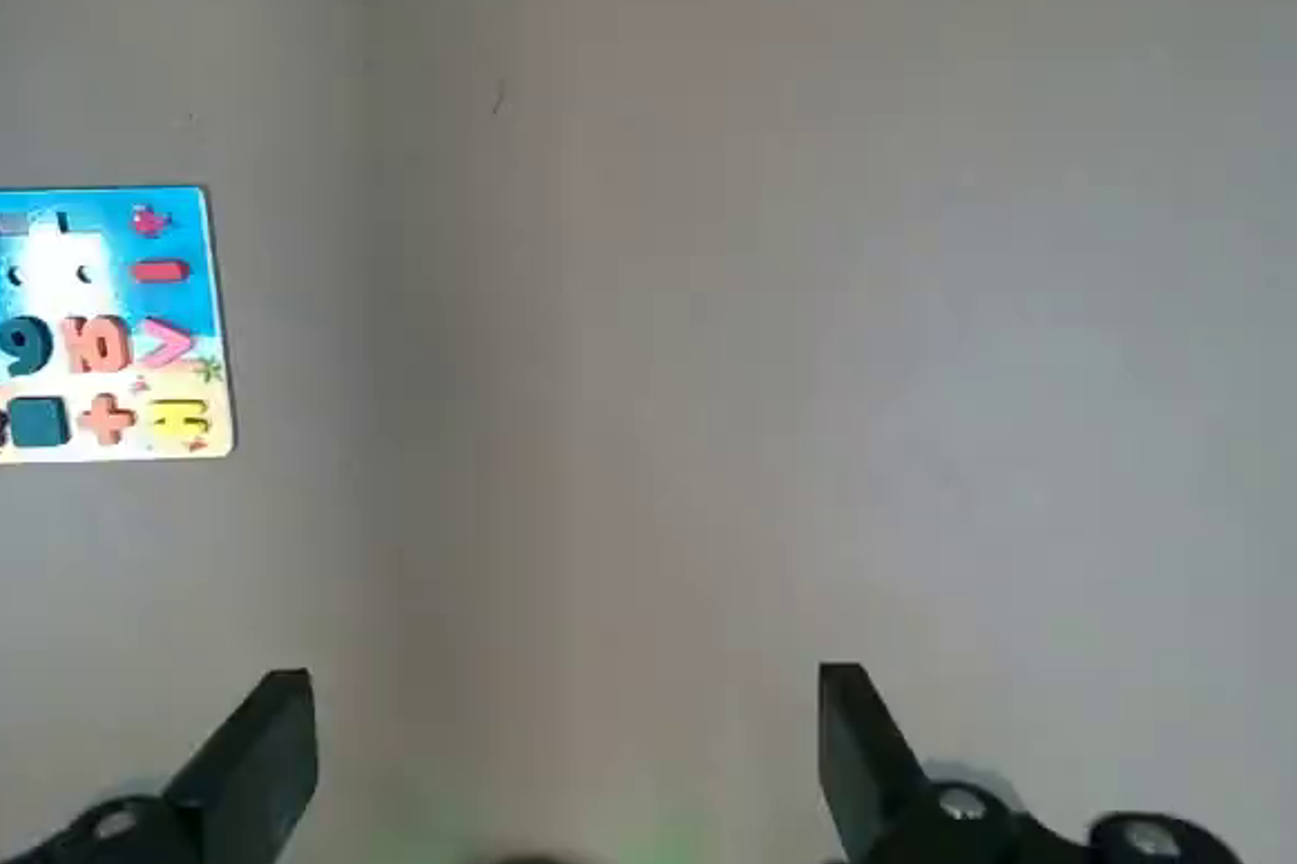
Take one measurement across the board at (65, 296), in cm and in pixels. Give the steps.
Actual size ≈ 17.9 cm
Opposite edges: (64, 190), (69, 460)
Apparent size = √((69 - 64)² + (460 - 190)²) = 270 px
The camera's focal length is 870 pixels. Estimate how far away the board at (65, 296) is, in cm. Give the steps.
Distance from the camera = focal length × actual size / apparent size = 870 × 17.9 / 270 = 57.7 cm
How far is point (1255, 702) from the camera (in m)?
0.63
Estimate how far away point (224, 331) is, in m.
0.56
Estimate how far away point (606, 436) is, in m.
0.58
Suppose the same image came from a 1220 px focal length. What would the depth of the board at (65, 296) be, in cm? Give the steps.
Distance from the camera = focal length × actual size / apparent size = 1220 × 17.9 / 270 = 80.9 cm
